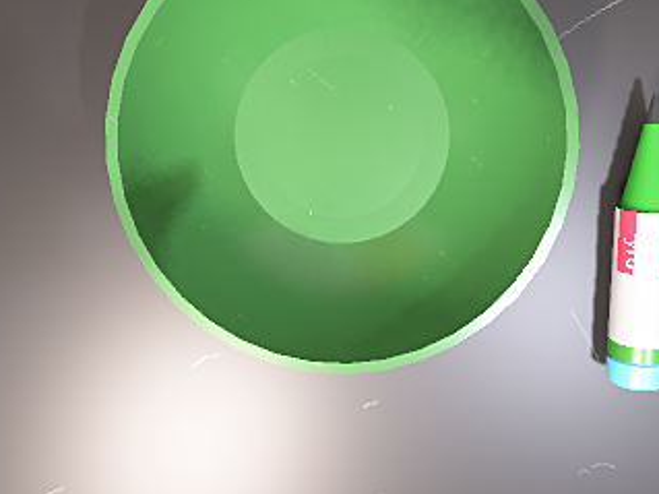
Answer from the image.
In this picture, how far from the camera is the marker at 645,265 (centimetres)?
23.1 cm.
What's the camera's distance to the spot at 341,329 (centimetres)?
22.9 cm.
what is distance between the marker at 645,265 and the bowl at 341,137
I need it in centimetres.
9.7 cm.
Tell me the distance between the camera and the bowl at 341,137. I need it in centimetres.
23.8 cm.
